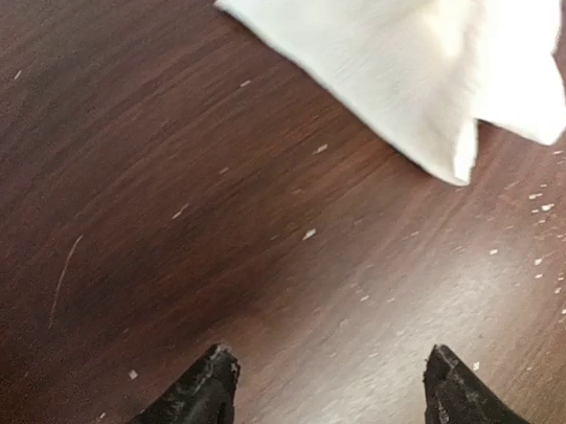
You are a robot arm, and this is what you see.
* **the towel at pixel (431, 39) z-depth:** 216 millimeters
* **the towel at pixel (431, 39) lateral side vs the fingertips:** right
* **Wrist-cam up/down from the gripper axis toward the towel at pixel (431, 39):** up
